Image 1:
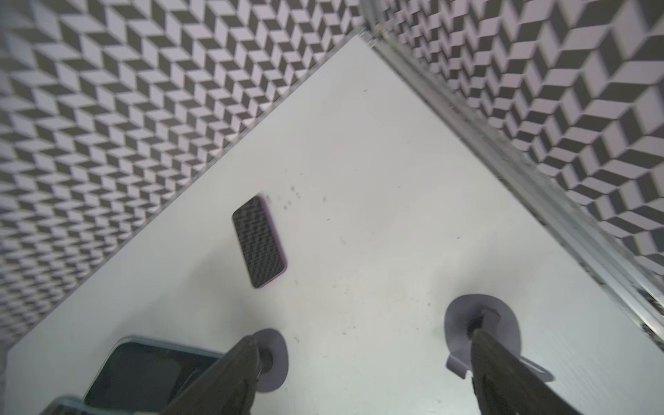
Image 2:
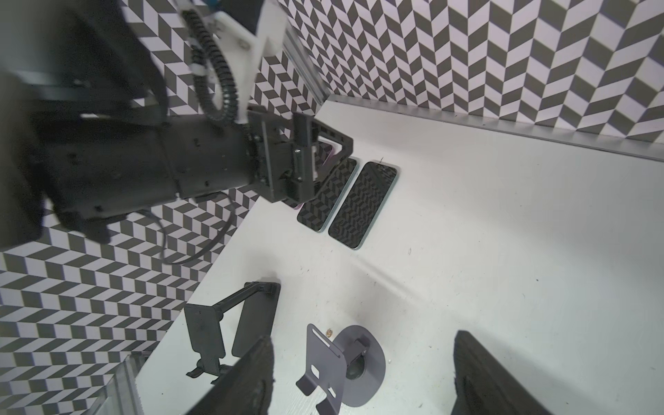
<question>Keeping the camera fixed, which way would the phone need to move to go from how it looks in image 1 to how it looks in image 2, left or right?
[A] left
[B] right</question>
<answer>[B] right</answer>
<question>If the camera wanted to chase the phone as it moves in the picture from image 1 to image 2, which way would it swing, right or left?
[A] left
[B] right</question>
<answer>[B] right</answer>
